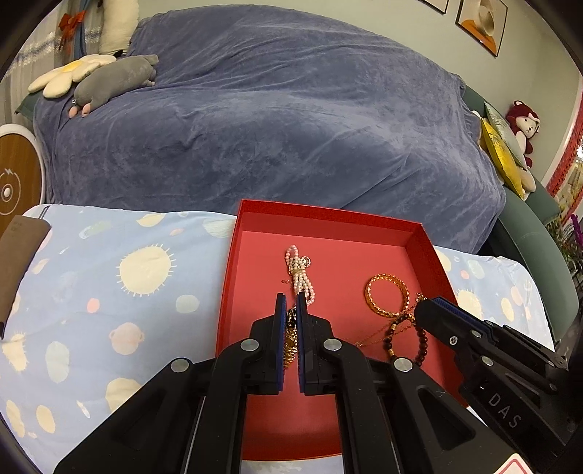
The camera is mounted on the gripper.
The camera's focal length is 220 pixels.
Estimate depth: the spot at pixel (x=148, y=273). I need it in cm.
Approximately 20.5 cm.
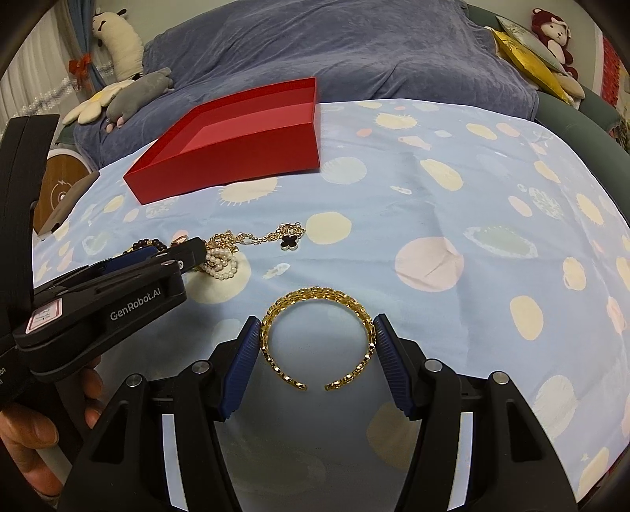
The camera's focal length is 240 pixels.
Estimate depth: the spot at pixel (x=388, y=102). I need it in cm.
Approximately 35.5 cm.
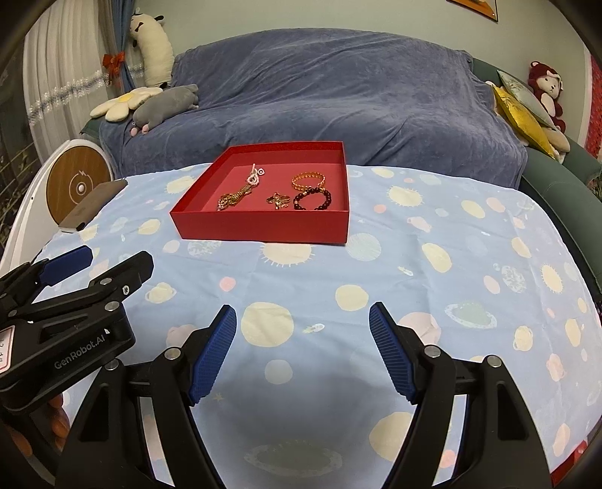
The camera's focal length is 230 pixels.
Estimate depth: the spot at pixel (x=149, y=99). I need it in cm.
Approximately 89.5 cm.
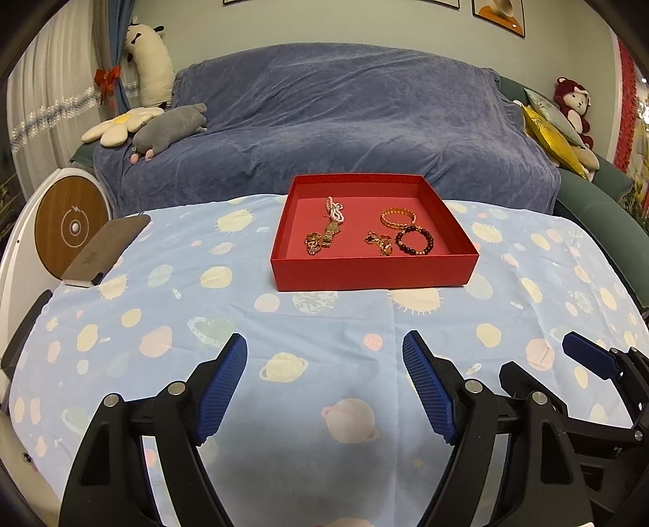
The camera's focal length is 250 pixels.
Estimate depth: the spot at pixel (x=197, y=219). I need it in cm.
Approximately 42.4 cm.
